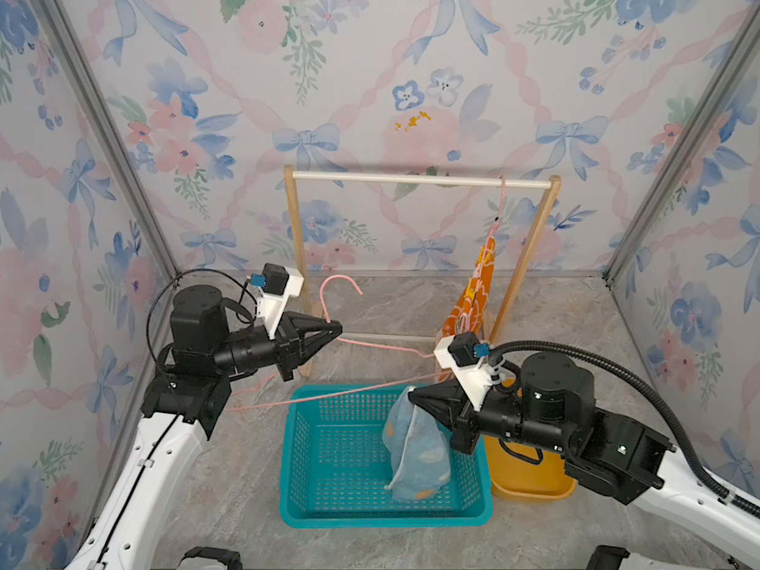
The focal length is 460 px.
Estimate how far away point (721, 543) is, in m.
0.451
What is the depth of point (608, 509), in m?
0.852
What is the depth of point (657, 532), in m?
0.832
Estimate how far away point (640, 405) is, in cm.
99.3
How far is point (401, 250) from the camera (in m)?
1.221
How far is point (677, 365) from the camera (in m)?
1.025
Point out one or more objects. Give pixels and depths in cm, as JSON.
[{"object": "wooden hanger rack", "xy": [295, 199], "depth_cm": 78.0}]
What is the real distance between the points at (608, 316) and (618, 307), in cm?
10.3
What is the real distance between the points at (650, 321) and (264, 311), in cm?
96.9
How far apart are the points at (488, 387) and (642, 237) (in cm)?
80.8
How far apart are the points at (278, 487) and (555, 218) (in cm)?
89.3
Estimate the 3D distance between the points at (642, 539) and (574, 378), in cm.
55.8
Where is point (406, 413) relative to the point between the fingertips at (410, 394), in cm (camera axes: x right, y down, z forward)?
-0.4, 3.0, 2.3
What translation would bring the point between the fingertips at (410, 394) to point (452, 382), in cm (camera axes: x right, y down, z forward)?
5.0, -2.2, -3.8
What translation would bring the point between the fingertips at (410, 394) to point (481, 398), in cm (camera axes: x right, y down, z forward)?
8.0, -0.7, -6.9
